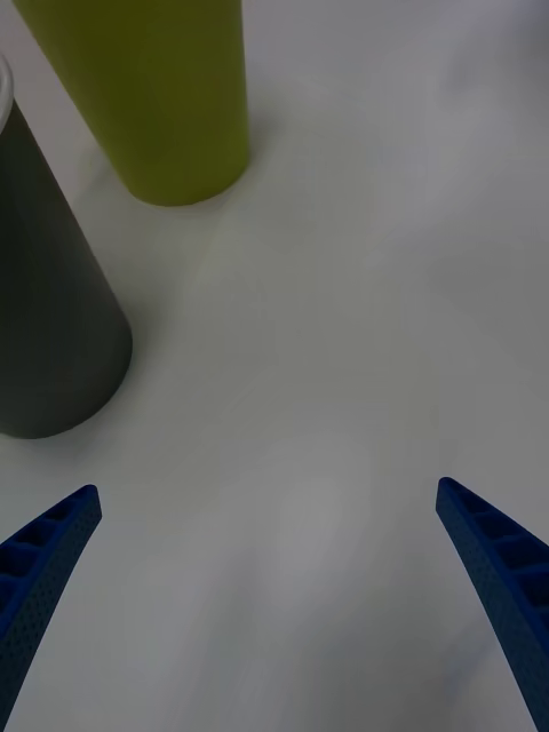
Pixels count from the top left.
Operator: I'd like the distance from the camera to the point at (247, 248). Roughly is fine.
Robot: Estimated at 46cm.
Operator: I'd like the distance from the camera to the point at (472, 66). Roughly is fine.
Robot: Estimated at 56cm.
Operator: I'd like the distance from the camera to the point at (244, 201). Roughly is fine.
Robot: Estimated at 49cm.
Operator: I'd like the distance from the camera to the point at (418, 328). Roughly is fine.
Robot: Estimated at 40cm.
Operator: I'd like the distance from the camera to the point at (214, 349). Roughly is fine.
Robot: Estimated at 41cm.
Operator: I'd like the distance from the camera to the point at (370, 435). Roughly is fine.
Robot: Estimated at 36cm.
